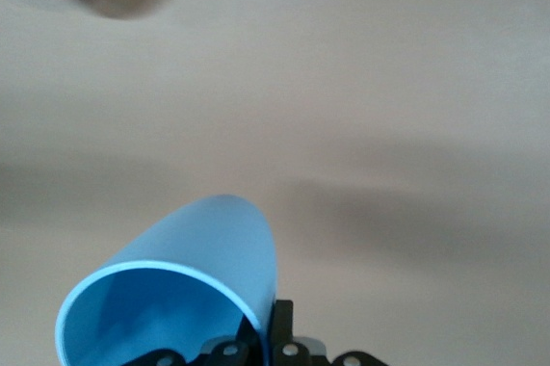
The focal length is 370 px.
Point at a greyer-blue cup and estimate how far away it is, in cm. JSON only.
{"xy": [179, 289], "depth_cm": 20.4}
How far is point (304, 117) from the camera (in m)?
0.395
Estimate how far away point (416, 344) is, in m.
0.479
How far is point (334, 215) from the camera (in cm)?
42.8
